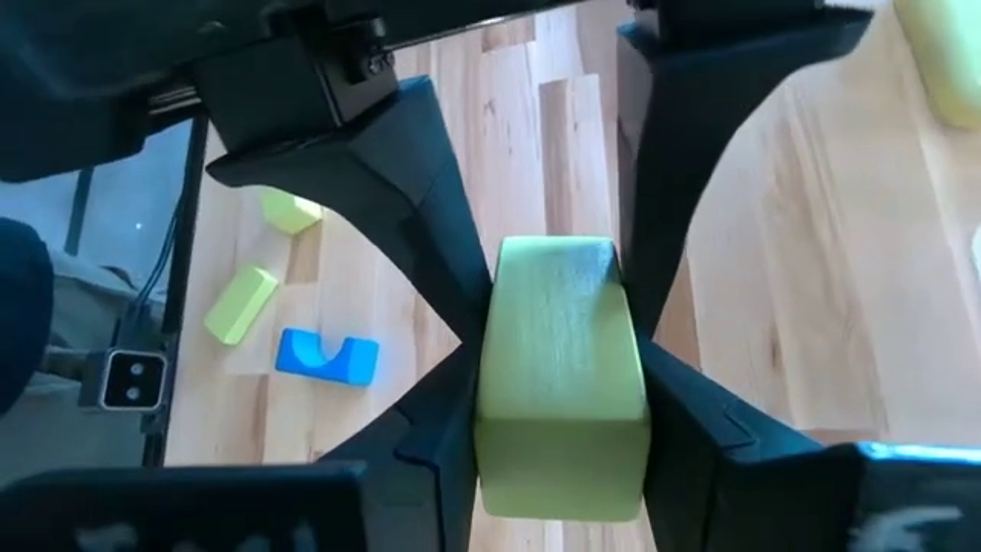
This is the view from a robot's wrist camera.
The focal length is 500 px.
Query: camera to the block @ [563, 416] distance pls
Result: approximately 3.2 inches
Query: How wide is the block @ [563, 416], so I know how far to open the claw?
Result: approximately 1.1 inches
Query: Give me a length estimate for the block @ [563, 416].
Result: approximately 2.5 inches
